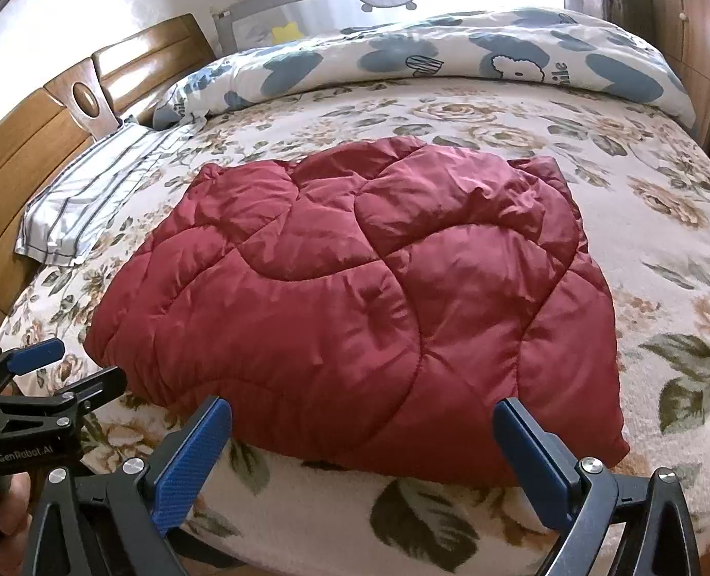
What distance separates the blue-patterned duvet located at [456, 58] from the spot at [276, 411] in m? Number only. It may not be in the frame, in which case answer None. 0.919
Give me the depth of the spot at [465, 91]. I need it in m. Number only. 0.642
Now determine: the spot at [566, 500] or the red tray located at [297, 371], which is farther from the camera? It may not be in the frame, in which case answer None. None
